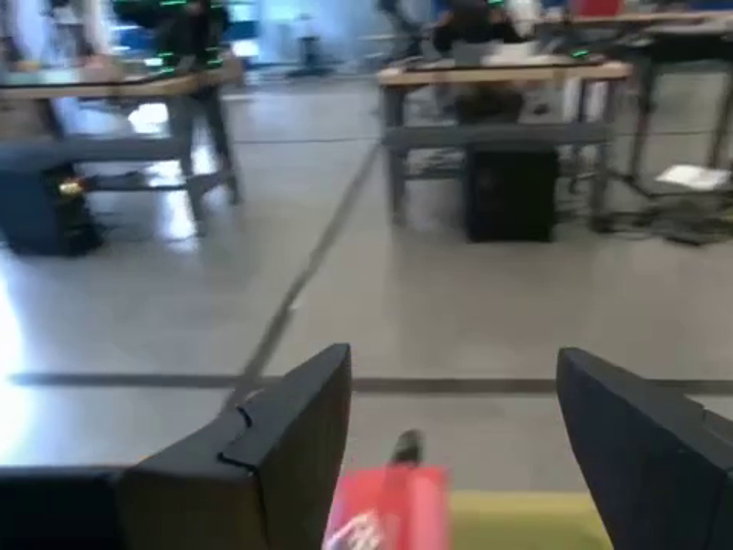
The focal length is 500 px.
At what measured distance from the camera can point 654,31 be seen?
2.39 m

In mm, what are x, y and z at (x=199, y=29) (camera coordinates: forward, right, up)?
(2799, -908, 1344)

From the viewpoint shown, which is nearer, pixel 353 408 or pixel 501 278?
pixel 353 408

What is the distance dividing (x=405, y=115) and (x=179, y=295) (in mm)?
1535

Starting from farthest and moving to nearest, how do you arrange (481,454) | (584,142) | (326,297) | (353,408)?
(584,142) > (326,297) > (353,408) > (481,454)

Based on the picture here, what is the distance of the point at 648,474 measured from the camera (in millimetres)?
69

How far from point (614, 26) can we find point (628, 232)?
1.11m

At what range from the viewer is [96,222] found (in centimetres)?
304.0

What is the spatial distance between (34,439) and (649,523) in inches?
75.90

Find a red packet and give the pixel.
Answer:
(387, 512)

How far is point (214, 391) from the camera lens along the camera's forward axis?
171.6cm

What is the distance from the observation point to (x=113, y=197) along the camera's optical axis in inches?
124.25

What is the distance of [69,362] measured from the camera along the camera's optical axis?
1.95 meters

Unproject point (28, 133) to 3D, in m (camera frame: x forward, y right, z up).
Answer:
(2.969, -1.906, 0.800)

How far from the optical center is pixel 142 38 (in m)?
2.79

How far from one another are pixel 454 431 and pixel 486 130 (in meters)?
1.63

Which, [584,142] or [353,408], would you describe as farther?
[584,142]

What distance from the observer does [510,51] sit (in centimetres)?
254.1
